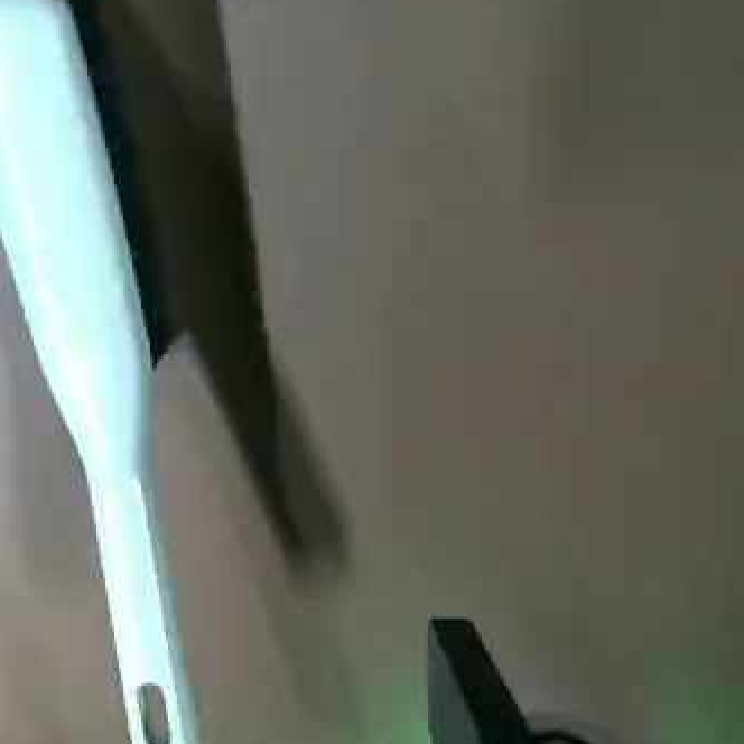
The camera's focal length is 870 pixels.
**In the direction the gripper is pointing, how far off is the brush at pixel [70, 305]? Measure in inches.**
4.8 in.

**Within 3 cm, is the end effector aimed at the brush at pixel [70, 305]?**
No.

